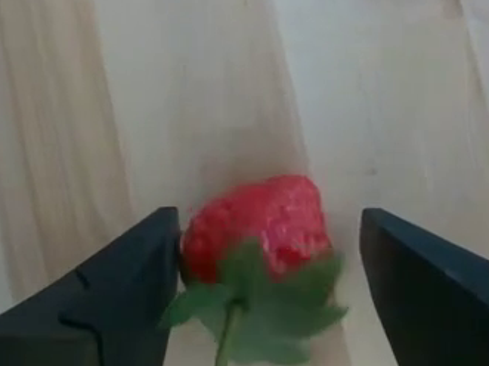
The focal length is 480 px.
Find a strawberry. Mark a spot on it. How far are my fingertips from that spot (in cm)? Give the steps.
Where the fingertips would meet: pixel (285, 230), depth ≈ 10.9 cm
Strawberry: pixel (260, 260), depth ≈ 9.9 cm
Forward = object depth − fingertip depth = 9.9 − 10.9 = -1.0 cm
Right of the fingertips ≈ -0.6 cm
Down from the fingertips ≈ 0.5 cm
Straight-line distance = √(forward² + right² + down²) = √((-1.0)² + (-0.6)² + 0.5²) = 1.3 cm
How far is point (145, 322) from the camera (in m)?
0.076
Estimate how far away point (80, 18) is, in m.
0.119
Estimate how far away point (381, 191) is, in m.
0.113
